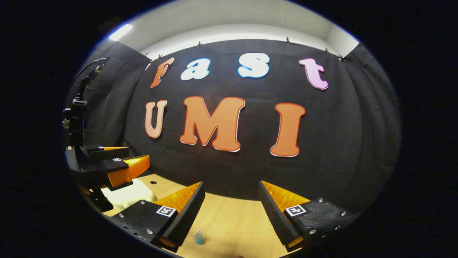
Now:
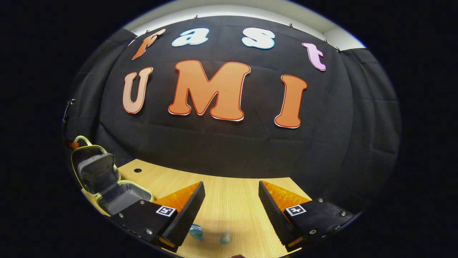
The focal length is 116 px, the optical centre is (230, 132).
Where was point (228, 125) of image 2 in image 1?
[228, 154]
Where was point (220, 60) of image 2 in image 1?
[219, 94]
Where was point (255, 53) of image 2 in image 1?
[250, 84]
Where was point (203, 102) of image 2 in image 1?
[206, 135]
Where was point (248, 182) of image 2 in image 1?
[246, 205]
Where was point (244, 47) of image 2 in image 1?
[240, 79]
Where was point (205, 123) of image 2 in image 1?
[208, 151]
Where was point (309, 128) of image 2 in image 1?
[310, 155]
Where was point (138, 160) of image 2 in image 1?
[155, 175]
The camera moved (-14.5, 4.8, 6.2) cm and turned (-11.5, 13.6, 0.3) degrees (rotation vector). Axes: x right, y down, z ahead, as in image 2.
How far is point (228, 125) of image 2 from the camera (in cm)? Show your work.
In image 1: (228, 154)
Lens distortion: small
Without the rotation = (228, 154) rotated by (11.5, -13.6, -0.3) degrees = (200, 131)
Parallax in x = 200 - 228 = -28 px
Pixels from centre = 200 - 230 = -30 px
Depth = (focal length * move right - pixels from centre * move ahead) / parallax = (116 * (-14.5) - (-30) * 6.2) / (-28) = (-1682 - (-186)) / (-28) = -1496 / (-28) = 53.4 cm
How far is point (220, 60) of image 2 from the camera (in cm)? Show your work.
In image 1: (219, 94)
Lens distortion: too large to triangulate
Depth by eye ~ 44.1 cm
